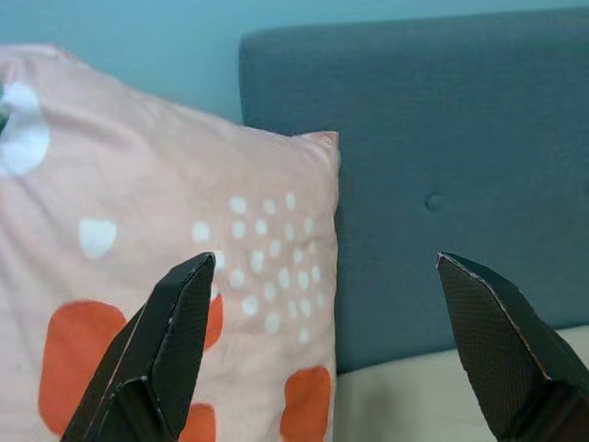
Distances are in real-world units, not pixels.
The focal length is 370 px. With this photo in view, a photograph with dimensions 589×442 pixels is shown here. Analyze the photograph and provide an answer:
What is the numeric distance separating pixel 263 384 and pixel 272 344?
0.104 ft

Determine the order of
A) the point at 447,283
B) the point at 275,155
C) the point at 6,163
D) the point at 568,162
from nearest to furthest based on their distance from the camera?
the point at 447,283, the point at 6,163, the point at 275,155, the point at 568,162

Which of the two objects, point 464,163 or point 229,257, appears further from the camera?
point 464,163

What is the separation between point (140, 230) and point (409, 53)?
0.350 m

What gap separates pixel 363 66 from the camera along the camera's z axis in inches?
16.87

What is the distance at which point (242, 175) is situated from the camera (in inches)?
13.09

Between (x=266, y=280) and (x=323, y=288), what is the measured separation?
0.079m

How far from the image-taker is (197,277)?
97 millimetres

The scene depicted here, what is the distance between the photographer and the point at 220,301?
0.293m

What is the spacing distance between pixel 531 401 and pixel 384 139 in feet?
1.367

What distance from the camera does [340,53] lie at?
42.7 centimetres

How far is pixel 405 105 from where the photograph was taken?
17.58 inches

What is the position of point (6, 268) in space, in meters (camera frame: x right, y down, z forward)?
(-0.187, 0.034, 0.242)

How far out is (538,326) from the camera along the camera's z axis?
3.00 inches

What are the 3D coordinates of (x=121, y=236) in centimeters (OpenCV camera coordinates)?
(-12.5, 1.4, 26.9)

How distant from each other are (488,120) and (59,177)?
0.461 metres

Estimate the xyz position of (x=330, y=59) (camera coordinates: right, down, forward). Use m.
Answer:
(0.041, -0.180, 0.426)

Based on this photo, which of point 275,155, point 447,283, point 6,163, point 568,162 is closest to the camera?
point 447,283

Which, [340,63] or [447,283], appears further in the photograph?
[340,63]

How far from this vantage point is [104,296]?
260mm

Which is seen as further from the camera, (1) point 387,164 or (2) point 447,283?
(1) point 387,164

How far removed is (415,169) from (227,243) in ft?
0.931

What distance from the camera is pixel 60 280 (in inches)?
9.87
